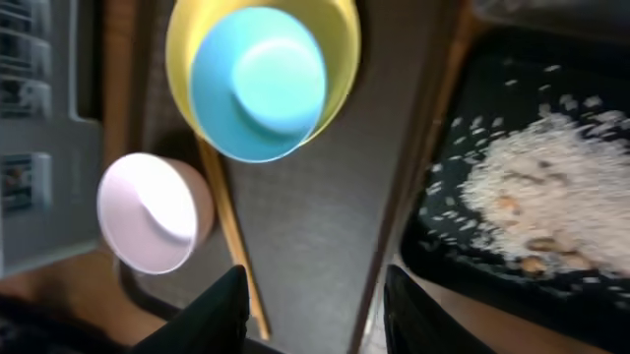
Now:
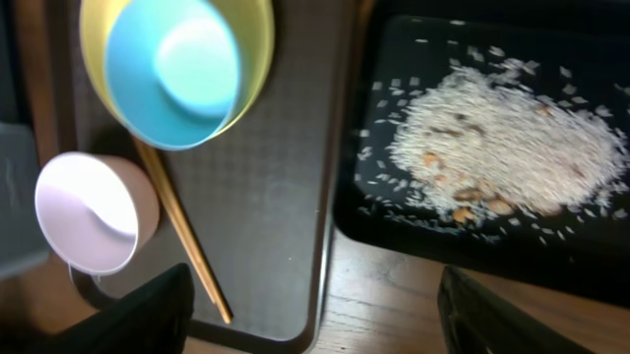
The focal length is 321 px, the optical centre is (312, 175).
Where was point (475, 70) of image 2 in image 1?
[567, 119]
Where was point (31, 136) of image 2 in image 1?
[101, 131]
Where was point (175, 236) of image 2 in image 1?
[225, 245]
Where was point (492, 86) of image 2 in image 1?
[583, 137]
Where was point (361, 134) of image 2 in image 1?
[434, 168]
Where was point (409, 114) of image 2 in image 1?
[488, 155]
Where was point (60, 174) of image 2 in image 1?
[128, 171]
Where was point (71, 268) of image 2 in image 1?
[119, 264]
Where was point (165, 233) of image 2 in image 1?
[215, 242]
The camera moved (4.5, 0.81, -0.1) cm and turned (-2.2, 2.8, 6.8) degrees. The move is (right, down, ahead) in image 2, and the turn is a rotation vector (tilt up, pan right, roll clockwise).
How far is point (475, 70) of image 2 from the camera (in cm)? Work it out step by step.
Match in image 1: (567, 119)
Lens distortion: small
Without the rotation = (567, 119) rotated by (2.2, -2.8, -6.8) degrees = (536, 80)
Shift in x = 536 - 475 = 61 px
Pixels from centre = 536 - 312 = 224 px
Depth = (focal length * move right - pixels from centre * move ahead) / shift = (321 * 4.5 - 224 * (-0.1)) / 61 = (1444.5 - (-22.4)) / 61 = 1466.9 / 61 = 24.0 cm
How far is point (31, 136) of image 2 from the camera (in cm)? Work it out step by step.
Match in image 1: (101, 131)
Lens distortion: small
Without the rotation = (101, 131) rotated by (2.2, -2.8, -6.8) degrees = (72, 144)
Shift in x = 72 - 31 = 41 px
Pixels from centre = 72 - 312 = -240 px
Depth = (focal length * move right - pixels from centre * move ahead) / shift = (321 * 4.5 - (-240) * (-0.1)) / 41 = (1444.5 - 24) / 41 = 1420.5 / 41 = 34.6 cm
